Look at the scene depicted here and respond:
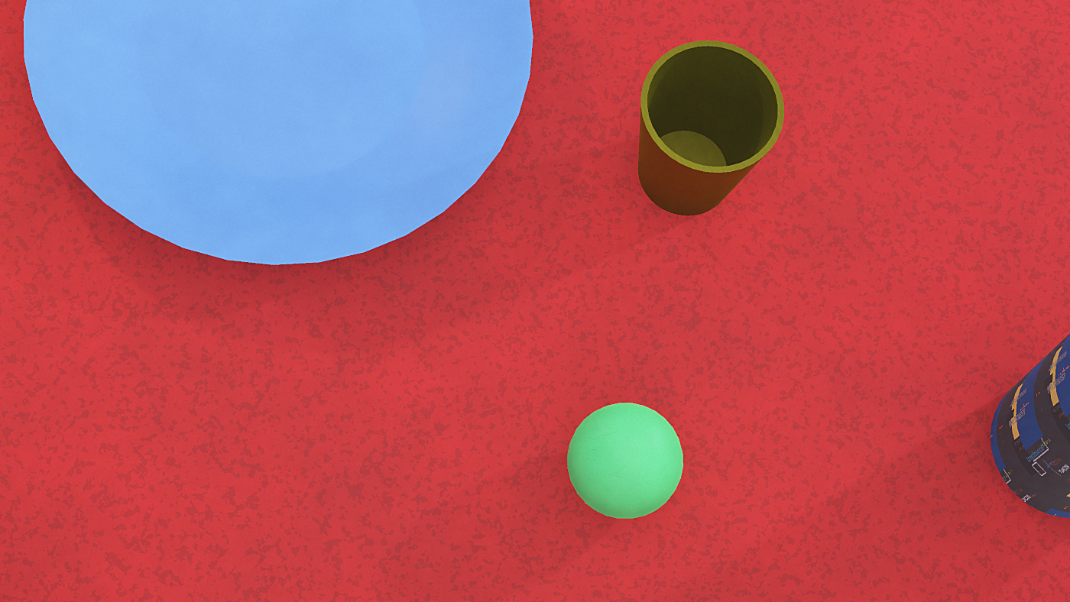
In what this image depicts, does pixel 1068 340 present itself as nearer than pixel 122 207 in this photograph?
Yes

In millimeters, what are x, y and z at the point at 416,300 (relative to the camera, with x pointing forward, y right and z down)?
(1000, -57, 0)

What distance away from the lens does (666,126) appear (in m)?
1.031

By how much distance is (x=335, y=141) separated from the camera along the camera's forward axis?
101.9cm

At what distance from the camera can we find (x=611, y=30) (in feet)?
3.475

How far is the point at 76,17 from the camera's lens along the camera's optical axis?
3.332 ft

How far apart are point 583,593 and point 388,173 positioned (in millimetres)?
224

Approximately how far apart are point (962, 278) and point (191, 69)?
39.4cm

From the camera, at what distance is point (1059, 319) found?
40.54 inches

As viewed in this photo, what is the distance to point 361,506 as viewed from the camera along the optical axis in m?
0.964

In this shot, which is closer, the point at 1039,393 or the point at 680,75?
the point at 1039,393

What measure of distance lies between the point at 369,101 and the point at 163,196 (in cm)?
11.4

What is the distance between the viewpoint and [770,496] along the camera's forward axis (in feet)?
3.231

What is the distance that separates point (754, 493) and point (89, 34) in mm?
391

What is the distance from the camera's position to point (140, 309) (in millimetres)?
985

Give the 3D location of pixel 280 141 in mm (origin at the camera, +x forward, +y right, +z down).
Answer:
(1016, -124, -78)
